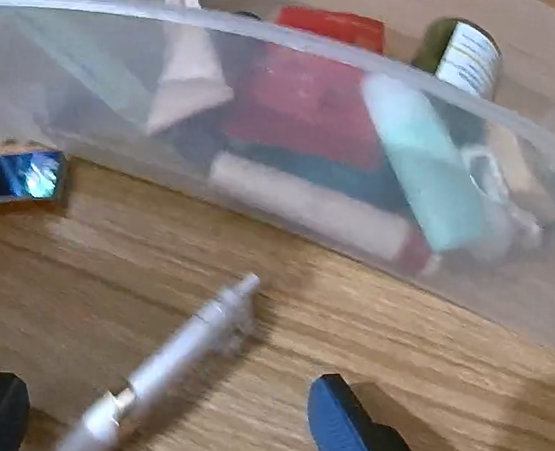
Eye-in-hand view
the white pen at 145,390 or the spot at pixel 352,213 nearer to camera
The white pen at 145,390 is nearer the lens.
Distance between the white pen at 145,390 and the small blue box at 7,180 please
I get 10.2 centimetres.
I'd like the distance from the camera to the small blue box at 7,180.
15.2 centimetres, roughly.
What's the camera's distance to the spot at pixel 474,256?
Around 13.3 centimetres.
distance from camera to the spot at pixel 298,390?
The camera is 12.4 centimetres from the spot at pixel 298,390.
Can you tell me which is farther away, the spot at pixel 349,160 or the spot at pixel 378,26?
That's the spot at pixel 378,26.
